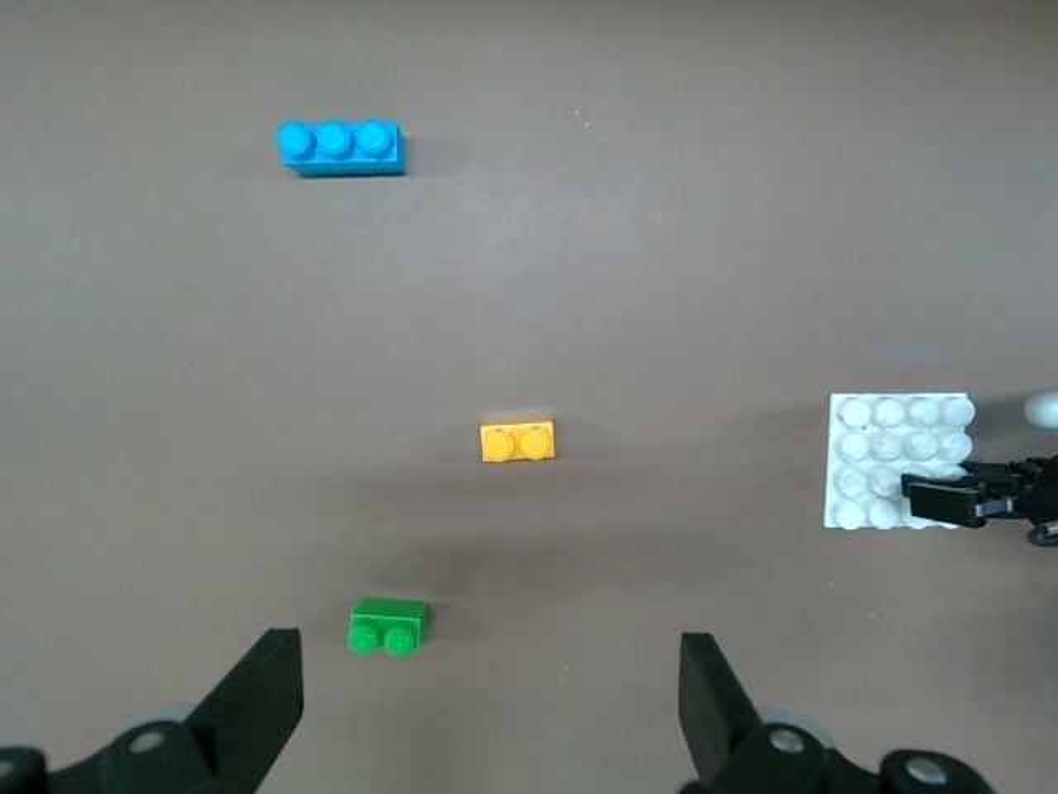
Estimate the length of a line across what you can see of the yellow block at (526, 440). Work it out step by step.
Real span ≈ 6.0 cm
Edge pixels: (481, 442), (552, 439)
Span in pixels = √((552 - 481)² + (442 - 439)²) = 71 px
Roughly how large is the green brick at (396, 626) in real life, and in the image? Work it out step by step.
Real span ≈ 6.5 cm
Edge pixels: (350, 623), (424, 629)
Span in pixels = √((424 - 350)² + (629 - 623)²) = 74 px
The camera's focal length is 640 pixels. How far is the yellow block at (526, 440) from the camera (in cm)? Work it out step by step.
Distance = focal length × real span / span in pixels = 640 × 6.0 / 71 = 54.1 cm
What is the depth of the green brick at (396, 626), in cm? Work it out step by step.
Distance = focal length × real span / span in pixels = 640 × 6.5 / 74 = 56.2 cm
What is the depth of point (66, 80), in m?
0.54
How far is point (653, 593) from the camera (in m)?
0.61
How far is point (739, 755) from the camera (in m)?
0.11
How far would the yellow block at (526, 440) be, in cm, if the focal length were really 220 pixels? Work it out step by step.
Distance = focal length × real span / span in pixels = 220 × 6.0 / 71 = 18.6 cm
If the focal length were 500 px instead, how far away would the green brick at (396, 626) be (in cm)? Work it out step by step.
Distance = focal length × real span / span in pixels = 500 × 6.5 / 74 = 43.9 cm
